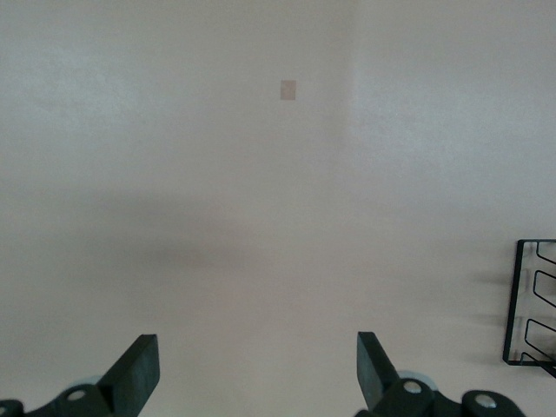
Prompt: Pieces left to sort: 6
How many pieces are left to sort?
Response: 6 pieces

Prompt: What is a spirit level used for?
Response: A spirit level is used to check whether a surface is perfectly horizontal or vertical.

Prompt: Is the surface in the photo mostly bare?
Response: Yes, most of the surface is bare.

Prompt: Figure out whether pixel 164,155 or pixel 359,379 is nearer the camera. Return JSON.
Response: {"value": "pixel 359,379"}

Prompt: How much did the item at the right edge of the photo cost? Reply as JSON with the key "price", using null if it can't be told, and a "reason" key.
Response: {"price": null, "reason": "The photo doesn't show what it cost."}

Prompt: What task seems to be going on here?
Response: The gripper isn't holding anything that can be seen, so the task isn't clear, though it may be about to pick something up.

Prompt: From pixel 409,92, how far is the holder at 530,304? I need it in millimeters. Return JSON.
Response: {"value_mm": 424}

